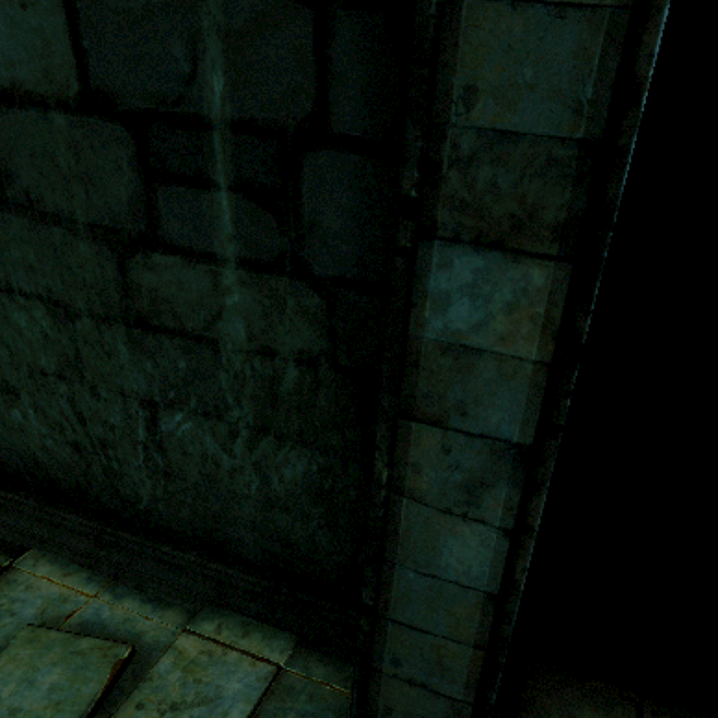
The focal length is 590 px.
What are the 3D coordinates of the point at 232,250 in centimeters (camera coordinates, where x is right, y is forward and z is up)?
(-70, 351, 59)

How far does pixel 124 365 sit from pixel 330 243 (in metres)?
1.89

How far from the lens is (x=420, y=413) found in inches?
98.0

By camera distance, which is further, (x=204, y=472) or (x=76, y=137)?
(x=204, y=472)

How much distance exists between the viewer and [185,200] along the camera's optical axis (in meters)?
3.51

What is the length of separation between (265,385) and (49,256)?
5.43ft

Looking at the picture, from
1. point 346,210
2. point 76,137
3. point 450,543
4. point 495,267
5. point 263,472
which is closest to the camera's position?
point 495,267

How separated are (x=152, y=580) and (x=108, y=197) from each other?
2.80m

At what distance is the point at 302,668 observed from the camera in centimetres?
395

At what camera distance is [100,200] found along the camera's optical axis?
148 inches

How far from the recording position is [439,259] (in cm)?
225

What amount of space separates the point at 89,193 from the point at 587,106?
2.96 meters

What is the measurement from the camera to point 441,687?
295 centimetres

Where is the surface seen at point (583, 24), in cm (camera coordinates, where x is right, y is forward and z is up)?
(69, 185, 101)

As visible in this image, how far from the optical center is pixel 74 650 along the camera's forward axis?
3.97m

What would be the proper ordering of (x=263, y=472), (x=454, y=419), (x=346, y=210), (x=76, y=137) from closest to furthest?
(x=454, y=419), (x=346, y=210), (x=76, y=137), (x=263, y=472)

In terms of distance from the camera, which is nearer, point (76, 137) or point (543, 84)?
point (543, 84)

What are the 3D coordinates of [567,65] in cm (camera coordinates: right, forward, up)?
(66, 190, 91)

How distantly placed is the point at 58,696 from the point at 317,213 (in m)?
3.32

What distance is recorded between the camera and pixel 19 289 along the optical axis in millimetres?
4356

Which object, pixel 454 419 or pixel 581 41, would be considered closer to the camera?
pixel 581 41

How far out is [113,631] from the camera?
4227 mm

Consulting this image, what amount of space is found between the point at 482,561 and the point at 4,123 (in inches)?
145
